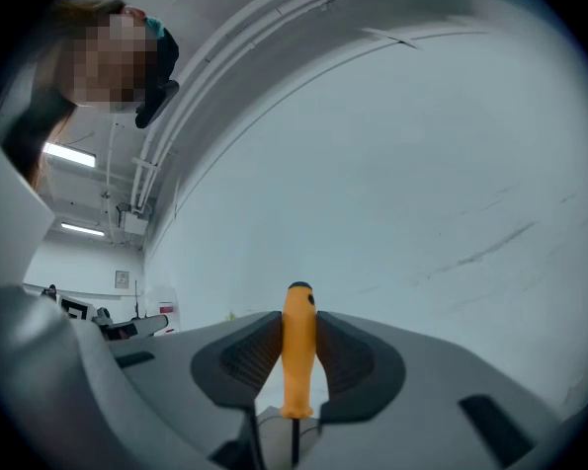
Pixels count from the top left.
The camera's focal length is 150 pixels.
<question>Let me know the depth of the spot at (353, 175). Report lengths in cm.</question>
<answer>39.8 centimeters</answer>
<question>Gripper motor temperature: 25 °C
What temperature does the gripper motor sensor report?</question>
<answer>25 °C</answer>
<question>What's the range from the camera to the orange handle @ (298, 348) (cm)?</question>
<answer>9.5 centimeters</answer>
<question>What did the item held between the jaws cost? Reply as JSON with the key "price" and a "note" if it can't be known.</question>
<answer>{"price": null, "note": "The photo can't show what the item cost."}</answer>
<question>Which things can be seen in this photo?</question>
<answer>An orange-handled screwdriver in black gripper jaws, a pale wall, ceiling lights and pipes, and part of a person with a pixelated face are in view.</answer>
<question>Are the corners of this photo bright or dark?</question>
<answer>The corners of the photo are dark.</answer>
